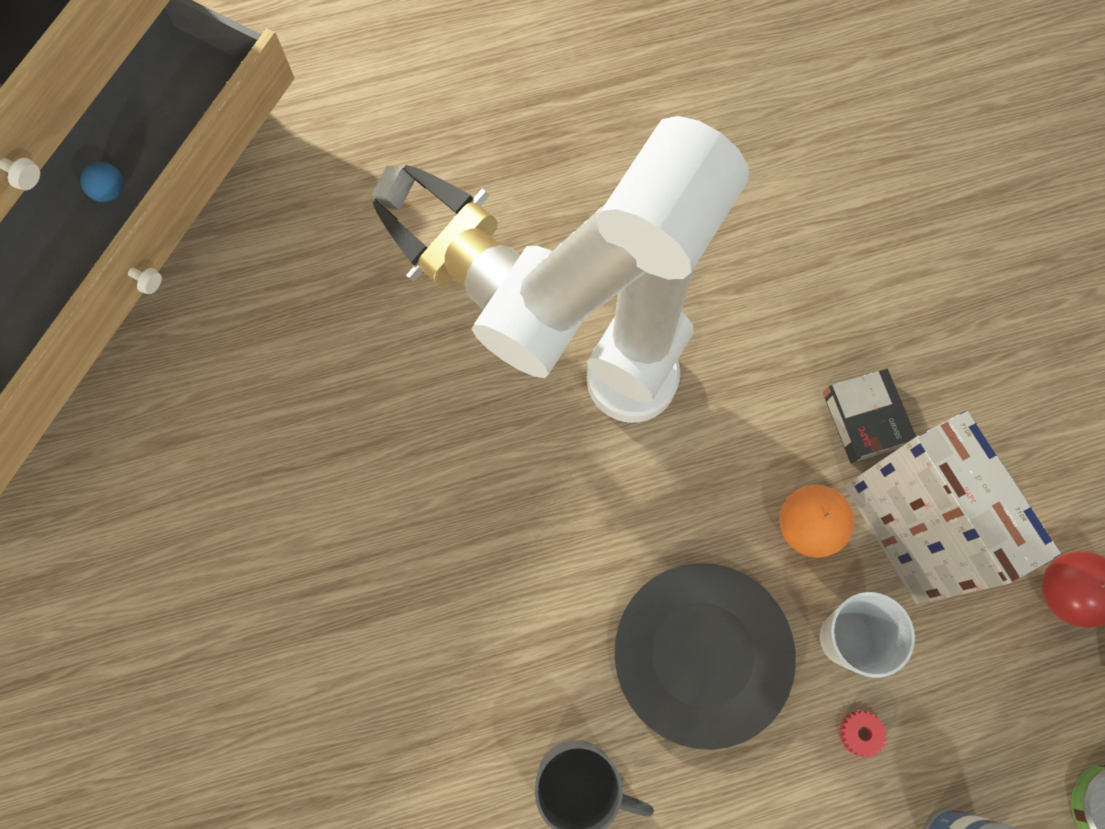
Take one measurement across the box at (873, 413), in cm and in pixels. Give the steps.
Physical size ≈ 7.8 cm
Opposite edges: (837, 428), (901, 402)
Size in the image = √((901 - 837)² + (428 - 402)²) = 69 px
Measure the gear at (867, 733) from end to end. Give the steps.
Physical size ≈ 4.8 cm
Opposite edges: (839, 730), (884, 736)
Size in the image = √((884 - 839)² + (736 - 730)²) = 45 px
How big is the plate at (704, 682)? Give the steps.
Physical size ≈ 19.1 cm
Opposite edges: (704, 564), (704, 749)
Size in the image = 749 - 564 = 185 px
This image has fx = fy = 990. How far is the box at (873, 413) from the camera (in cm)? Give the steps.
Distance from the camera = focal length × physical size / size in the image = 990 × 7.8 / 69 = 111.9 cm
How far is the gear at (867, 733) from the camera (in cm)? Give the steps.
Distance from the camera = focal length × physical size / size in the image = 990 × 4.8 / 45 = 105.6 cm
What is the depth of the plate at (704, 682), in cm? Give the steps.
Distance from the camera = focal length × physical size / size in the image = 990 × 19.1 / 185 = 102.2 cm
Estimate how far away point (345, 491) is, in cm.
111.1
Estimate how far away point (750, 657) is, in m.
1.060
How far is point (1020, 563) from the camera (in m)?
0.866
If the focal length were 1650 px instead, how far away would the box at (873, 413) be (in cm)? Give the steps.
Distance from the camera = focal length × physical size / size in the image = 1650 × 7.8 / 69 = 186.5 cm
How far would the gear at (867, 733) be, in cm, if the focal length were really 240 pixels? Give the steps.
Distance from the camera = focal length × physical size / size in the image = 240 × 4.8 / 45 = 25.6 cm
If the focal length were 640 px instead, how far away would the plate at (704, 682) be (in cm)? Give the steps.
Distance from the camera = focal length × physical size / size in the image = 640 × 19.1 / 185 = 66.1 cm
